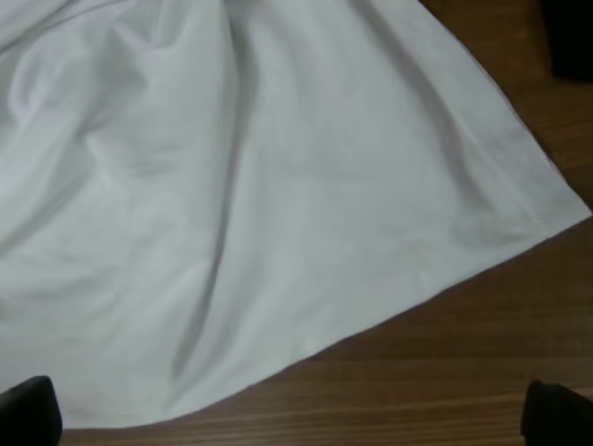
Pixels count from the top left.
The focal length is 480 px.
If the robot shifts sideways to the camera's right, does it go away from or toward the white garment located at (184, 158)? away from
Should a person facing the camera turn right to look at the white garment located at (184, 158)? yes
